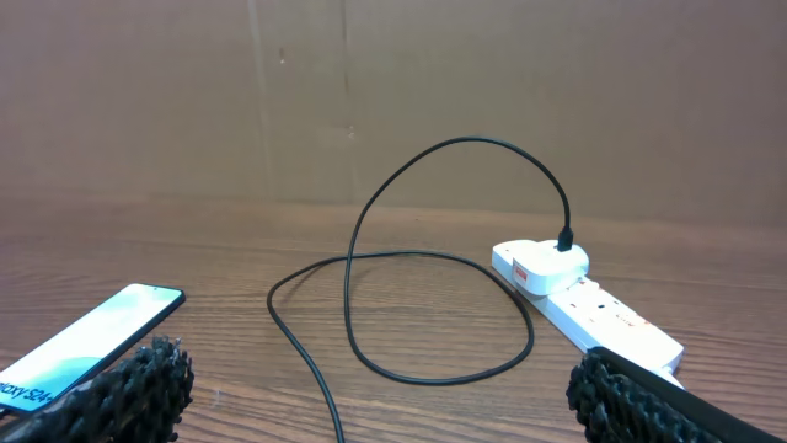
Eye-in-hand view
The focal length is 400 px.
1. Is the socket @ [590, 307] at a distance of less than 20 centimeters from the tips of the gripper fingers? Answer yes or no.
No
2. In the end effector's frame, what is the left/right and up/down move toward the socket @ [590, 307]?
Right by 18.2 centimeters, down by 15.2 centimeters
